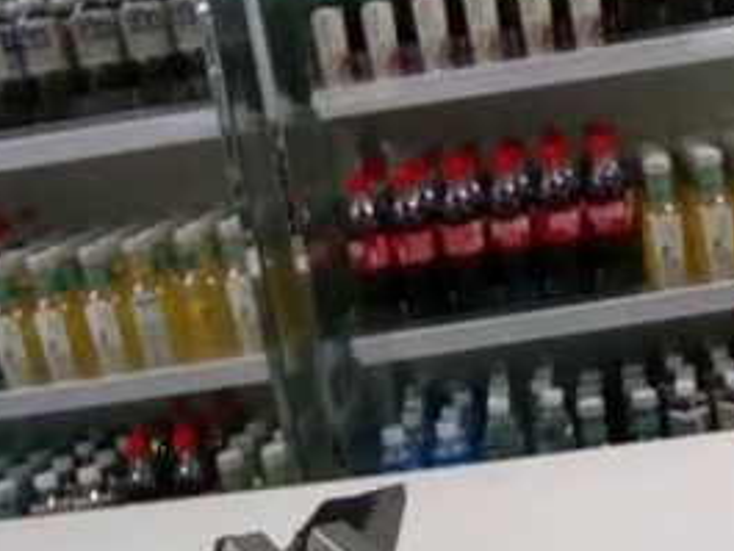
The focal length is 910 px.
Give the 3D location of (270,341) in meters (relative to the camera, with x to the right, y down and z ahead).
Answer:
(-0.124, 0.091, 1.289)

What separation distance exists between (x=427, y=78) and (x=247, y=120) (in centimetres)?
25.7

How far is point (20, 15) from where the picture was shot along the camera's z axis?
56.68 inches

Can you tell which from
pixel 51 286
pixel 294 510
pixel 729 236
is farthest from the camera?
pixel 51 286

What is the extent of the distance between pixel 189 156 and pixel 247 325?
1.354 ft

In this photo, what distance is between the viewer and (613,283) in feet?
4.293

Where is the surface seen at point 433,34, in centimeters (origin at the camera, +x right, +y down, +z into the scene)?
(9.9, -34.6, 132.0)

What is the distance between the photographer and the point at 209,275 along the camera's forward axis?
4.674ft

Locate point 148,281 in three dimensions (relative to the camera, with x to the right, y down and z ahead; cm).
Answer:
(-31.2, 0.9, 144.2)

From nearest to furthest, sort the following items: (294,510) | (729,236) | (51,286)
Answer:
(294,510) → (729,236) → (51,286)

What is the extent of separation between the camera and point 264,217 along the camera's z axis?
1263 millimetres

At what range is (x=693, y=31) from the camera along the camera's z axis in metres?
1.208

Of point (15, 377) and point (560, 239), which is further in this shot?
point (15, 377)

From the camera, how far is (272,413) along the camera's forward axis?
1616mm

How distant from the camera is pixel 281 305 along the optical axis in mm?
1281

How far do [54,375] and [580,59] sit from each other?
0.911m

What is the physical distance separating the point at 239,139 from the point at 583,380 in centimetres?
63.0

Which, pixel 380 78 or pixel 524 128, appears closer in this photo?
pixel 380 78

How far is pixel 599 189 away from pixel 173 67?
2.130 feet

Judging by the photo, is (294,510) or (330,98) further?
(330,98)

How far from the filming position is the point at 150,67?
1.423 m

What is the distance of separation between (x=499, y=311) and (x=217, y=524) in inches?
31.27

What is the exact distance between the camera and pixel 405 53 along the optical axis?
1.349 m
